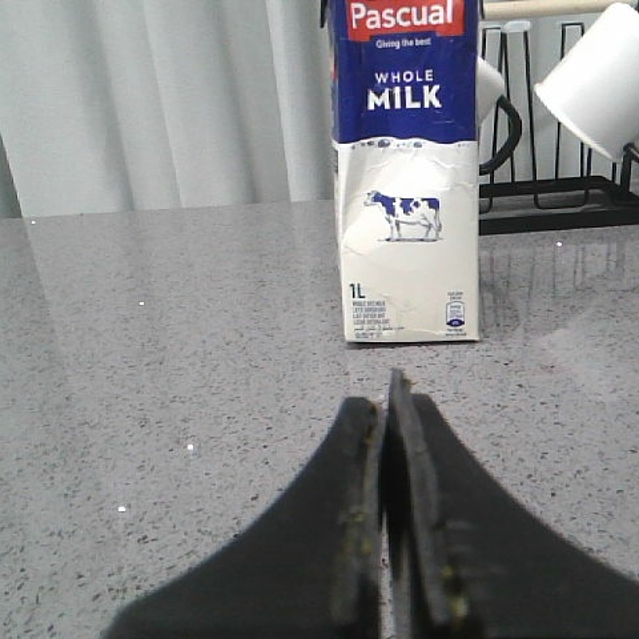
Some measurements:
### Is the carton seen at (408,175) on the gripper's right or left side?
right

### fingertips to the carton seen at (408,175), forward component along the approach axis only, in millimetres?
230 mm

